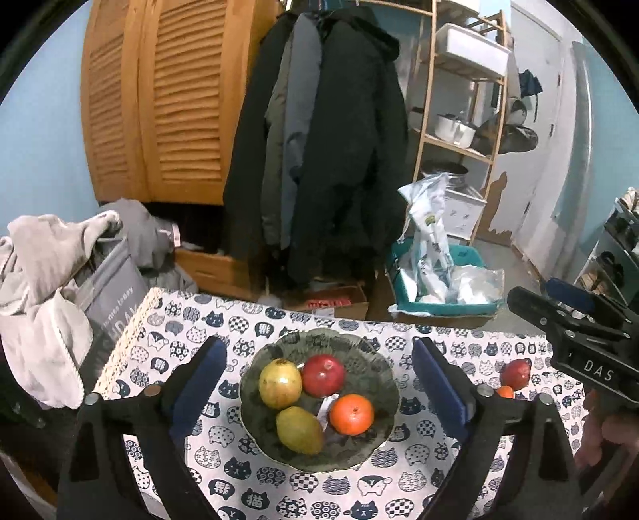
Of the dark green bowl at 320,404 and the point at 516,241, the camera is closer to the dark green bowl at 320,404.
The estimated depth of the red apple at 324,375 from the camera is 34.6 cm.
From the lens, the point at 413,339 is about 43.8 cm away.
Going straight from the point at 165,268 to the red apple at 324,375 covers 73.2 cm.
In this image, the depth of the point at 358,196 is roughly 63.7 cm.
Measured from the camera, the point at 165,268 is 77.7 cm away.
Relative to the camera, the point at 365,424 sits at a depth of 29.8 cm.
